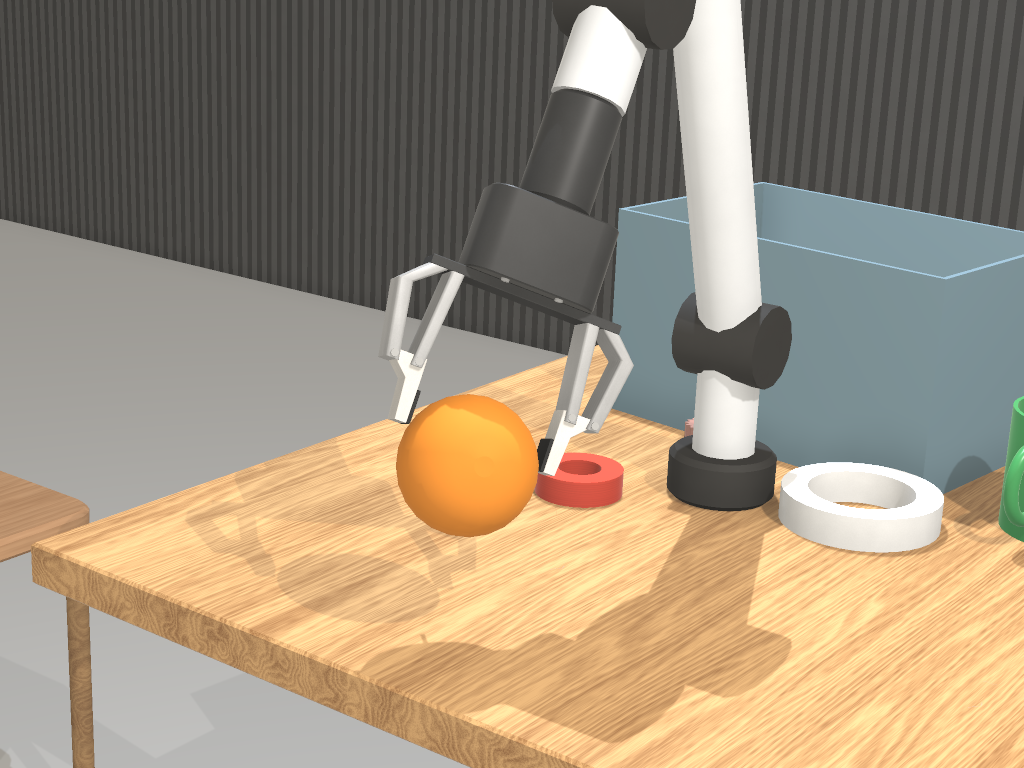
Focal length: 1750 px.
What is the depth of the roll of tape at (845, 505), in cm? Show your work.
Physical size ≈ 11.0 cm
Edge pixels: (780, 498), (941, 516)
Size in pixels = √((941 - 780)² + (516 - 498)²) = 162 px
Distance = focal length × physical size / size in pixels = 1750 × 11.0 / 162 = 118.8 cm
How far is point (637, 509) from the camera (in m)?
1.252
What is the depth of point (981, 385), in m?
1.311
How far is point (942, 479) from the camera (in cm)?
130.0
